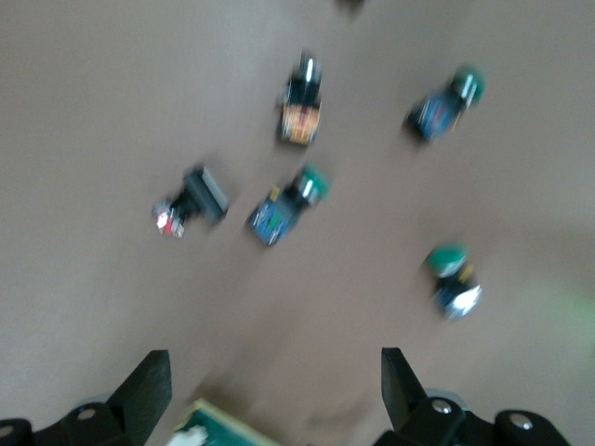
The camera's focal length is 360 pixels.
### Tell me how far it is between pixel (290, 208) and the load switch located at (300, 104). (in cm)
9.5

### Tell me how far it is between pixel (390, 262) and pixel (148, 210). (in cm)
26.1

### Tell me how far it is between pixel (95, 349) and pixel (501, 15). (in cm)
55.2

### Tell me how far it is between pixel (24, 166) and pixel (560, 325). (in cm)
64.6

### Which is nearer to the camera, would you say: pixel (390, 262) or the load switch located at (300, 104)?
load switch located at (300, 104)

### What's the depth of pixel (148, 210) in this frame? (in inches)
13.1

